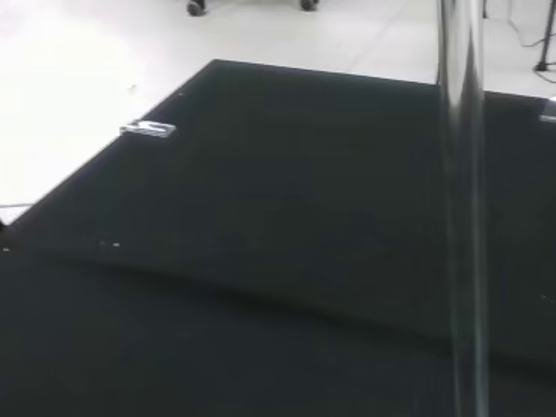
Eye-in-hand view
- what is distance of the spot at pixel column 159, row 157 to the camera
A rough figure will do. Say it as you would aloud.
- seventy-seven centimetres
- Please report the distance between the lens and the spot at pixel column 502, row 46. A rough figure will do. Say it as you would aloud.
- two hundred sixty-four centimetres
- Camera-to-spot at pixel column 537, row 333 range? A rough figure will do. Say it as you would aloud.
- fifty-four centimetres
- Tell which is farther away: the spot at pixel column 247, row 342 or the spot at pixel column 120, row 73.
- the spot at pixel column 120, row 73
